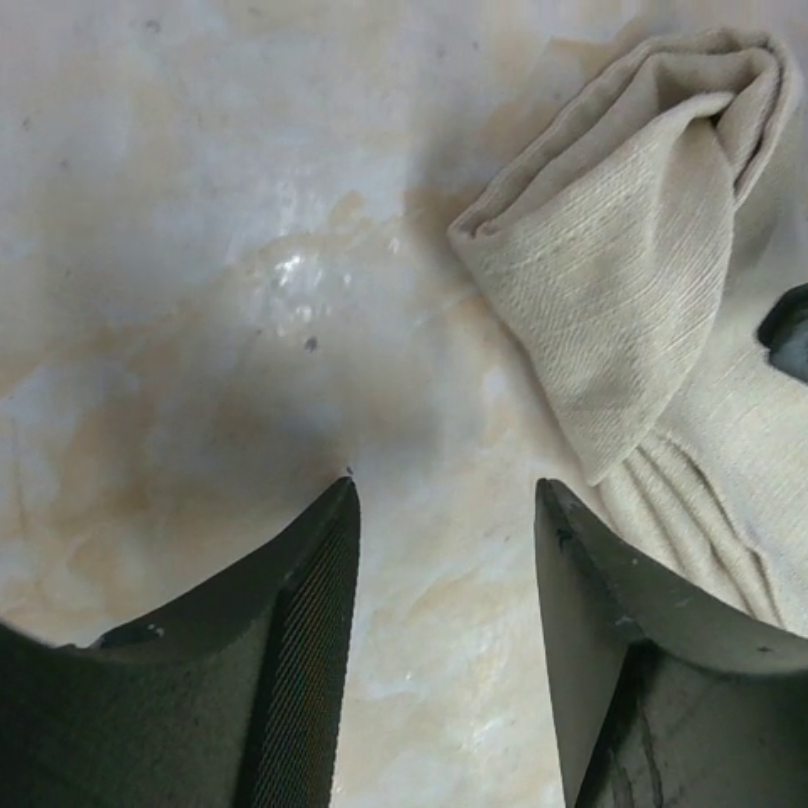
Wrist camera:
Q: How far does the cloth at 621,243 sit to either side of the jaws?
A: About 3.4 cm to the right, I think.
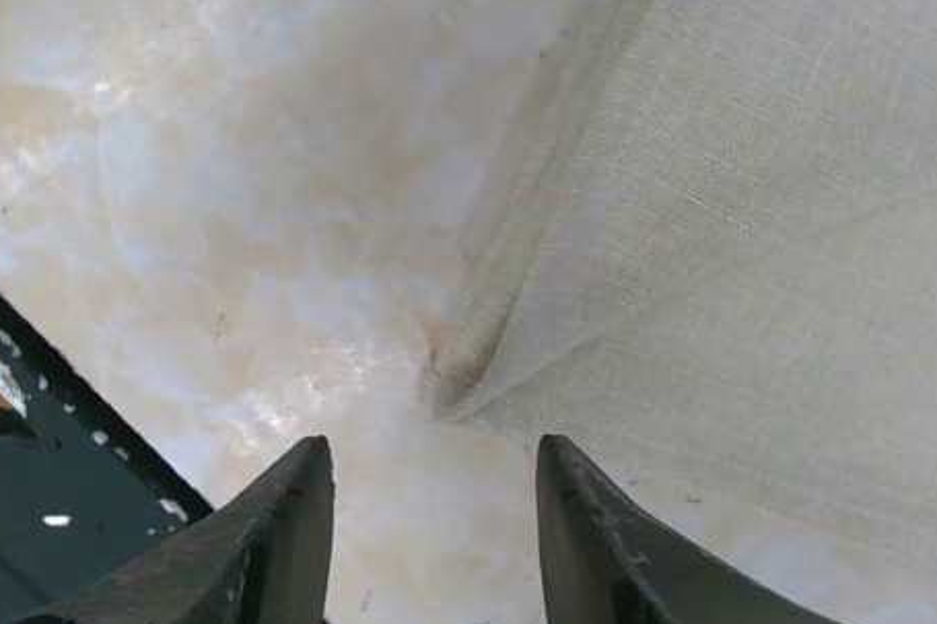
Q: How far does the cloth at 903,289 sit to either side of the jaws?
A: About 10.6 cm to the right, I think.
